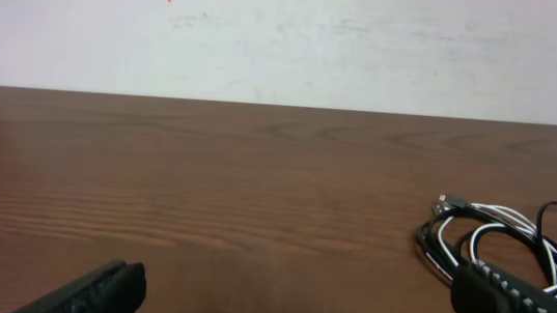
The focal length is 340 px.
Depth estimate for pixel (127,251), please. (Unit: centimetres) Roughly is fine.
Approx. 31 centimetres
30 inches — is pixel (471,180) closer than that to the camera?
Yes
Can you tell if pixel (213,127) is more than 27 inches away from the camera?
No
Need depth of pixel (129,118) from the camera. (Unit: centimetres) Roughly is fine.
Approx. 54 centimetres
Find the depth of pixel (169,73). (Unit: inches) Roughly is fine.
Approx. 23 inches
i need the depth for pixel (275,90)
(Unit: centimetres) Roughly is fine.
Approx. 58 centimetres
